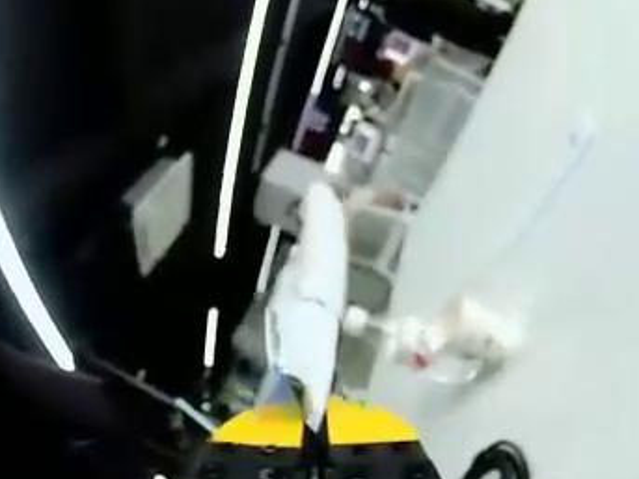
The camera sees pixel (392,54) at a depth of 10.0 ft.
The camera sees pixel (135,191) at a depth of 10.2 ft.
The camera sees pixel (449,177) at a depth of 3.2 ft.
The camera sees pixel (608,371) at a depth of 0.7 ft.
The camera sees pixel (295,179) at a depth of 16.7 ft.
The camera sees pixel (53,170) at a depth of 7.1 ft.
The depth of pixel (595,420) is 0.7 ft.
